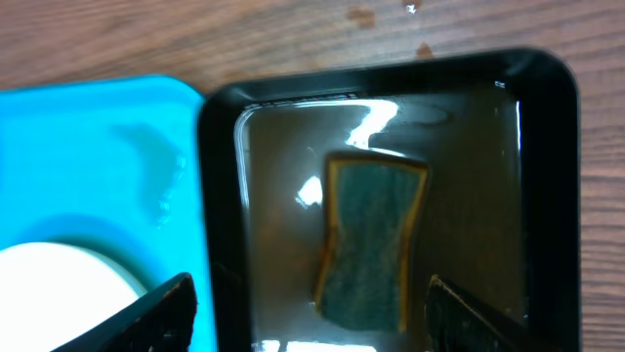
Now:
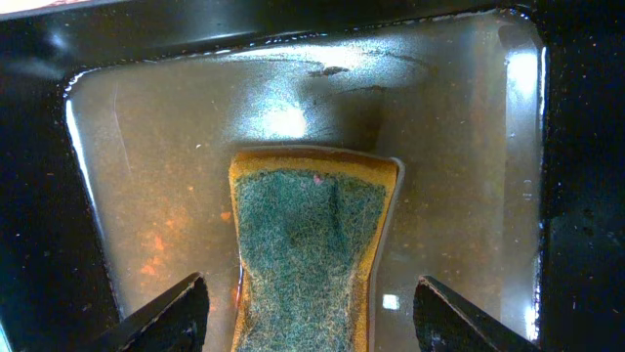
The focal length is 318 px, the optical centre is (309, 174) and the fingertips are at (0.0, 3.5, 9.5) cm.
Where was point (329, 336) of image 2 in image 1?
[384, 268]
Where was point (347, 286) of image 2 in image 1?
[397, 237]
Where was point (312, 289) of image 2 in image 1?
[377, 234]
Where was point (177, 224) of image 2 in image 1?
[288, 201]
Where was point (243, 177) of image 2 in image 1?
[341, 166]
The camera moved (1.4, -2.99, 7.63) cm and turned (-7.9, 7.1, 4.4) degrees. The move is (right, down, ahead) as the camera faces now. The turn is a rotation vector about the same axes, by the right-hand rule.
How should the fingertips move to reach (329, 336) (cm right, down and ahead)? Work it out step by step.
Match in image 1: (384, 268)
Lens distortion: small
Corrected for the turn = (384, 268) rotated by (7.9, -7.1, -4.4) degrees = (347, 216)
Disparity in y = 216 - 336 = -120 px
Pixels from centre = 216 - 174 = 42 px
Depth = (focal length * move down - pixels from centre * move ahead) / disparity = (318 * (-2.99) - 42 * 7.63) / (-120) = (-950.82 - 320.46) / (-120) = -1271.28 / (-120) = 10.6 cm
Right of the camera = (x - centre x) * depth / focal length = (329 - 309) * 10.6 / 318 = 0.7 cm
Down from the camera = (y - centre y) * depth / focal length = (336 - 174) * 10.6 / 318 = 5.4 cm
From the fingertips = (right, down, depth) - fingertips = (0.7, 5.4, 10.6) - (0.0, 3.5, 9.5) = (0.7, 1.9, 1.1) cm
Between the fingers? no
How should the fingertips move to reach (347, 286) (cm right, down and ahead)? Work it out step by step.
Match in image 1: (397, 237)
Lens distortion: small
Corrected for the turn = (397, 237) rotated by (7.9, -7.1, -4.4) degrees = (357, 186)
Disparity in y = 186 - 286 = -100 px
Pixels from centre = 186 - 174 = 12 px
Depth = (focal length * move down - pixels from centre * move ahead) / disparity = (318 * (-2.99) - 12 * 7.63) / (-100) = (-950.82 - 91.56) / (-100) = -1042.38 / (-100) = 10.4 cm
Right of the camera = (x - centre x) * depth / focal length = (347 - 309) * 10.4 / 318 = 1.2 cm
Down from the camera = (y - centre y) * depth / focal length = (286 - 174) * 10.4 / 318 = 3.7 cm
From the fingertips = (right, down, depth) - fingertips = (1.2, 3.7, 10.4) - (0.0, 3.5, 9.5) = (1.2, 0.2, 0.9) cm
Between the fingers? maybe
